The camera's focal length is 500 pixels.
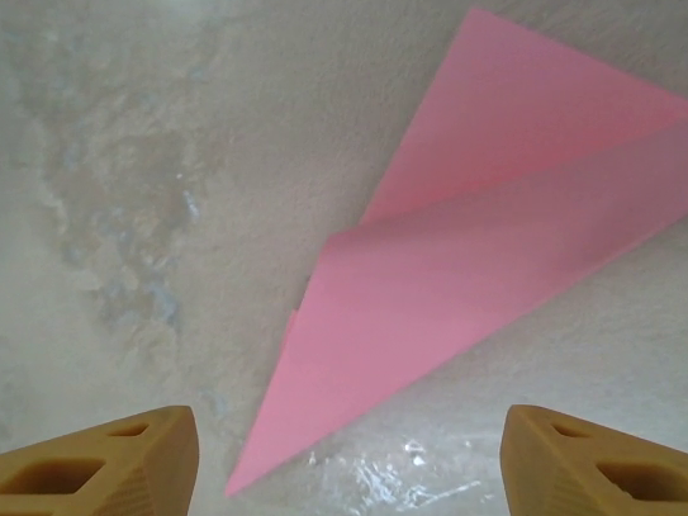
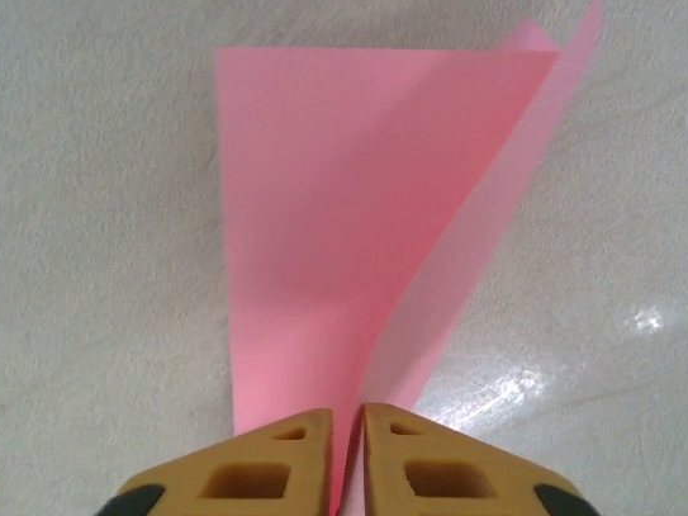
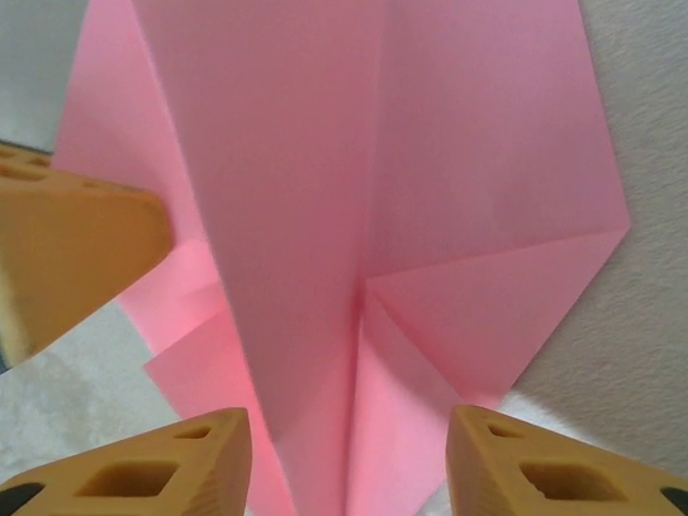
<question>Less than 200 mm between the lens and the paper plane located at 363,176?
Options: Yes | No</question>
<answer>Yes</answer>
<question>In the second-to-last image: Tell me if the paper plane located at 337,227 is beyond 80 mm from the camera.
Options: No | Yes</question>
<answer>Yes</answer>
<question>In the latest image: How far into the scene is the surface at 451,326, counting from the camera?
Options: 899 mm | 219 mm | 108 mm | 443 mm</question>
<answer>108 mm</answer>
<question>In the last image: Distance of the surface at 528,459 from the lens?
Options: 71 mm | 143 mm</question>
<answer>71 mm</answer>
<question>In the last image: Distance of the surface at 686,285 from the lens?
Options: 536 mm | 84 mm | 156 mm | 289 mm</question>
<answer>84 mm</answer>
